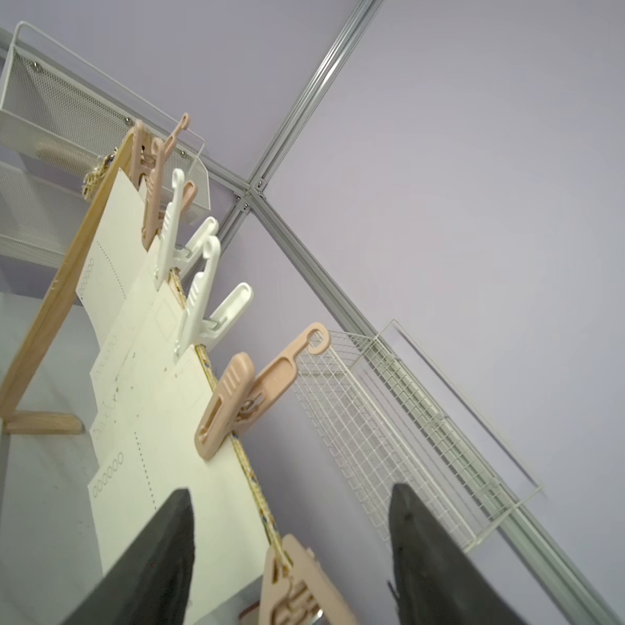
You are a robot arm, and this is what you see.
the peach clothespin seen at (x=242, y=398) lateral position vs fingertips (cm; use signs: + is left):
1.9
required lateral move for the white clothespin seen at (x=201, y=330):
left
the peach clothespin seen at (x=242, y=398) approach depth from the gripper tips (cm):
4.6
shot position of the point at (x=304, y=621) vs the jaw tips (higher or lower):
lower
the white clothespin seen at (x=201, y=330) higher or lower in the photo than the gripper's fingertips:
higher
